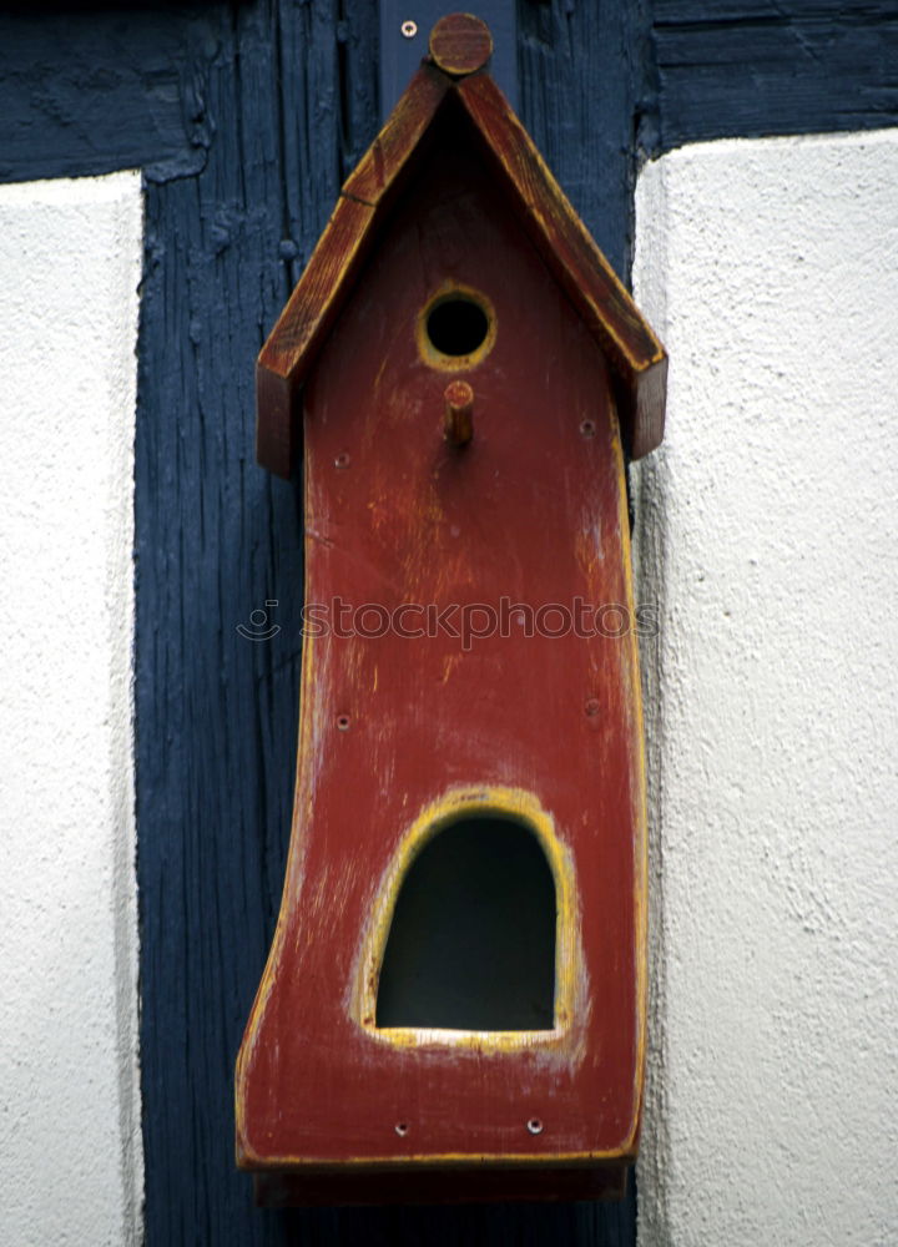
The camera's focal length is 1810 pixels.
> How wide must the gripper open to fit around the peaked roof located at [533, 212]? Use centimetres. Just the number.
19.0
> Give the true size of the birdhouse located at [455, 678] along its longest axis. Use centimetres. Just the number.
47.3
> What is the depth value of the peaked roof located at [533, 212]? Use centimetres. Just the number.
72.5
> How long is it, the birdhouse base located at [442, 1187]? Use centimetres. Just the number.
15.2
